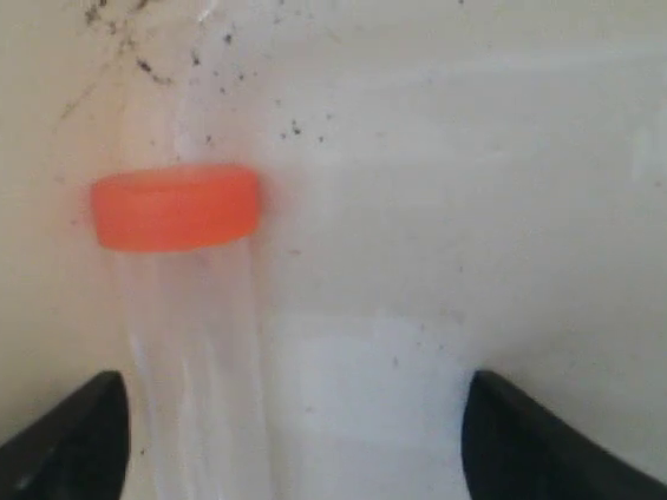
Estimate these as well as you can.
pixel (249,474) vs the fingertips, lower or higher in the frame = lower
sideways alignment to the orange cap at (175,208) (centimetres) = 2.2 left
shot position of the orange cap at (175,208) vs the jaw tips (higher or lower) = higher
